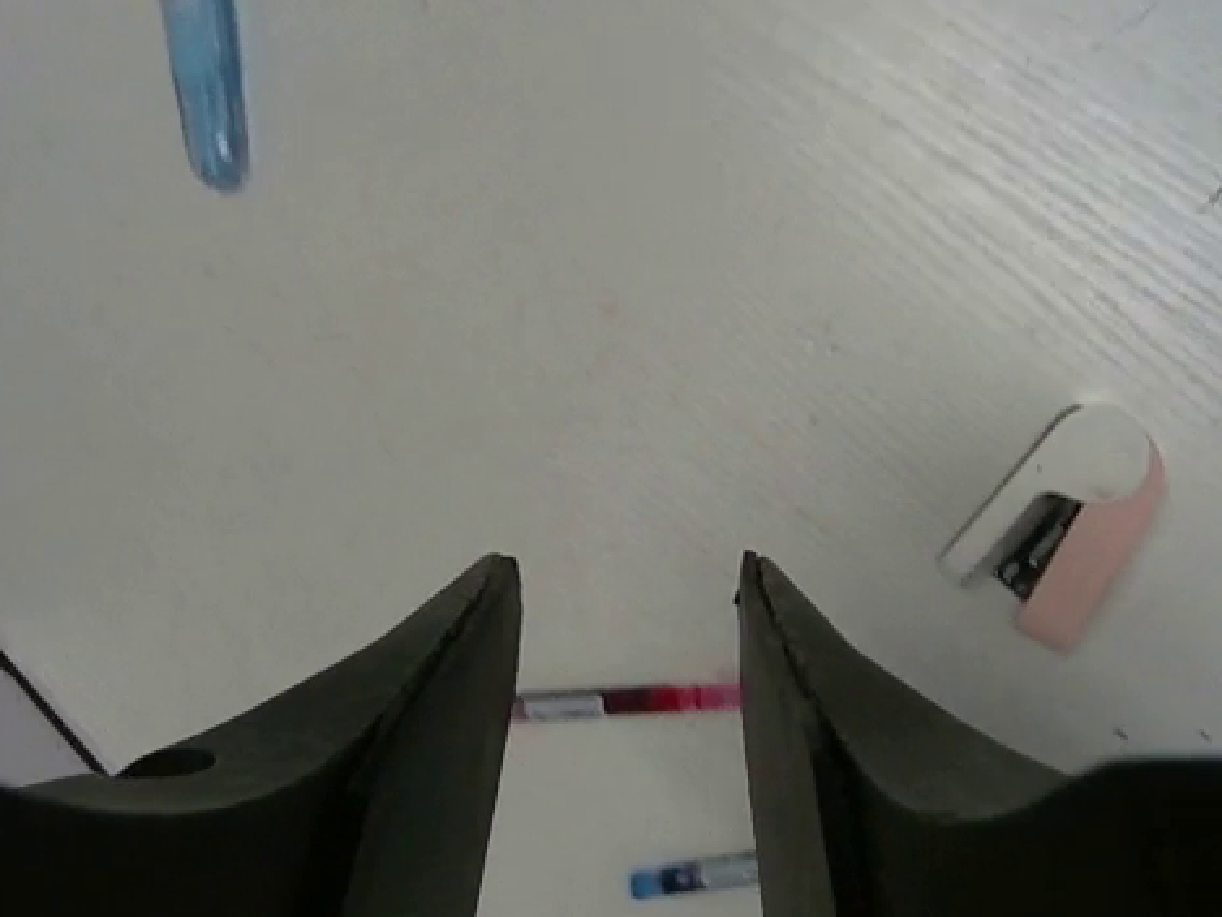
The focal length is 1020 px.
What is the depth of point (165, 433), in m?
0.411
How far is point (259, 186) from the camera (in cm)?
38.5
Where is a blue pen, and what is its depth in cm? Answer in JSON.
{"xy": [694, 876], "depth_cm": 34.1}
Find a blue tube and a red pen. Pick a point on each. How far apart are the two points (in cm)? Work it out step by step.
Blue tube: at (204, 69), depth ≈ 37.5 cm
Red pen: at (616, 699), depth ≈ 34.6 cm
Offset across the image ≈ 27.4 cm
Depth offset = 37.5 − 34.6 = 2.9 cm
Straight-line distance = √(offset across the image² + depth offset²) = √(27.4² + 2.9²) = 27.6 cm
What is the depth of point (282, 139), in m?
0.379
